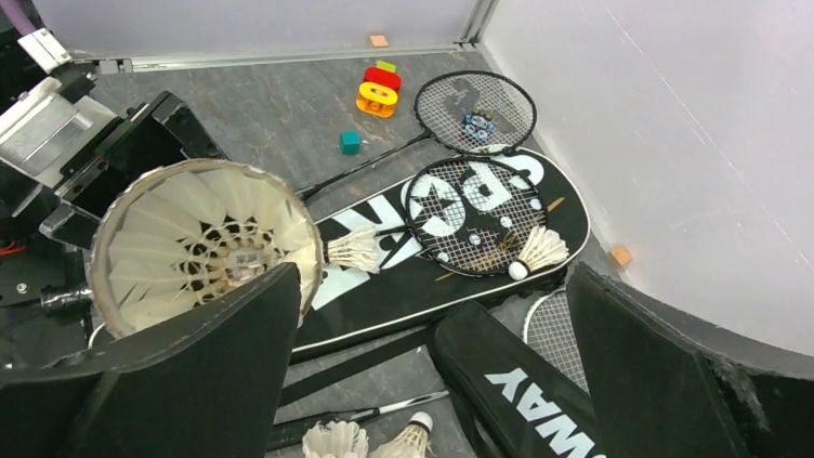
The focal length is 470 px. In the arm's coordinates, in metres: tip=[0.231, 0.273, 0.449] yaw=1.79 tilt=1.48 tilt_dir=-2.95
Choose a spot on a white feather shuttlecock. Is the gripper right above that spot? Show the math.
White feather shuttlecock: pixel (333, 440)
Going straight down, the gripper lands at: (310, 444)
Error right in the image ≈ 0.024 m
Error up in the image ≈ 0.007 m
Image right, in the arm's axes = (cos(yaw), sin(yaw)) = (cos(1.79), sin(1.79)) = (-0.217, 0.976)
Image up, in the arm's axes = (-sin(yaw), cos(yaw)) = (-0.976, -0.217)
Move = error right × image right + error up × image up = 0.024 × (-0.217, 0.976) + 0.007 × (-0.976, -0.217) = (-0.012, 0.022) m
New position = tip + move = (0.231, 0.273) + (-0.012, 0.022) = (0.219, 0.295) m
Length of the move = √((-0.012)² + 0.022²) = 0.025 m
Lined up (within 0.02 m)? 0.025 ≥ 0.02, so no
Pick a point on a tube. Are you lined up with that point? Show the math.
Tube: pixel (21, 20)
Going straight down, the gripper lands at: (310, 444)
Error right in the image ≈ -0.221 m
Error up in the image ≈ 0.177 m
Image right, in the arm's axes = (cos(yaw), sin(yaw)) = (cos(1.79), sin(1.79)) = (-0.217, 0.976)
Image up, in the arm's axes = (-sin(yaw), cos(yaw)) = (-0.976, -0.217)
Move = error right × image right + error up × image up = -0.221 × (-0.217, 0.976) + 0.177 × (-0.976, -0.217) = (-0.125, -0.254) m
New position = tip + move = (0.231, 0.273) + (-0.125, -0.254) = (0.106, 0.019) m
Length of the move = √((-0.125)² + (-0.254)²) = 0.283 m
Lined up (within 0.02 m)? 0.283 ≥ 0.02, so no
